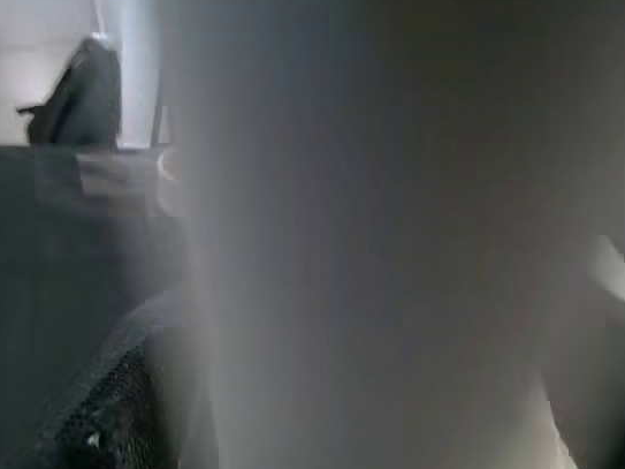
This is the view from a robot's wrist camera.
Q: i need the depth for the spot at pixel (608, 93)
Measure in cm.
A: 7.9 cm
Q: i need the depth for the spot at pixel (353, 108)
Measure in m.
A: 0.073 m
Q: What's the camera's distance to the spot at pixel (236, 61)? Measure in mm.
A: 79 mm
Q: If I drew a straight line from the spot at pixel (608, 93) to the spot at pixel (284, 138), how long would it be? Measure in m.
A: 0.057 m
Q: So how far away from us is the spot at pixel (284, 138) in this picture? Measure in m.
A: 0.078 m
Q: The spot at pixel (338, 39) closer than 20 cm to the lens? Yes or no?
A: yes
